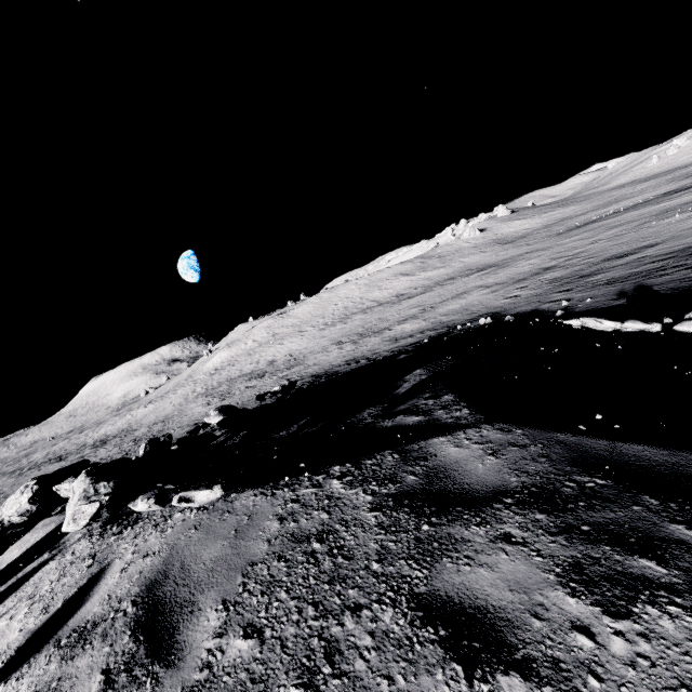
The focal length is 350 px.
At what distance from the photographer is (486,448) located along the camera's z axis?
366cm

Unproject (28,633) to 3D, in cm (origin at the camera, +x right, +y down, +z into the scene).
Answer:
(-332, 300, 362)

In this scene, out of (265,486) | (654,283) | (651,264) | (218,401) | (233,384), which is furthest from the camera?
(233,384)

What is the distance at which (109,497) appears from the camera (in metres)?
4.22

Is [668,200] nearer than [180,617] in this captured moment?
No

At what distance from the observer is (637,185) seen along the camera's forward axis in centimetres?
7062

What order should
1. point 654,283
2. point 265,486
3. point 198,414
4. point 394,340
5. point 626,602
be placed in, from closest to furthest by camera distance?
1. point 626,602
2. point 265,486
3. point 654,283
4. point 394,340
5. point 198,414

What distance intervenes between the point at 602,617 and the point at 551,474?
4.17 ft

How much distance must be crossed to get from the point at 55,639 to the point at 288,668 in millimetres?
2702

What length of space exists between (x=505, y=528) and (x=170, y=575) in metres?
3.03

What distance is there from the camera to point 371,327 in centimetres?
4450

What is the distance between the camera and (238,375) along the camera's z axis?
55812 millimetres

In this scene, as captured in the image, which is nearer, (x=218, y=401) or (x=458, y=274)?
(x=218, y=401)

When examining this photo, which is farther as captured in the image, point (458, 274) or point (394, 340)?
point (458, 274)

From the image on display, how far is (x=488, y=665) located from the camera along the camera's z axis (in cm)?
183

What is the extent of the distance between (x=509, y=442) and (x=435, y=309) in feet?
115

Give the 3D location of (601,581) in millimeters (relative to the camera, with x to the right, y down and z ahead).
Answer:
(1523, 1401, 2061)

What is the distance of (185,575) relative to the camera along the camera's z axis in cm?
318

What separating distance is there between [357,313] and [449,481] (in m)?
55.2

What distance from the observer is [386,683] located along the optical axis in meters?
1.89

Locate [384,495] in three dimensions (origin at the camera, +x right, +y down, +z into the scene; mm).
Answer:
(379, 1477, 3412)

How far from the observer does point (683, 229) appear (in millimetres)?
26266

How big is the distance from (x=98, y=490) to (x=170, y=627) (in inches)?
97.1
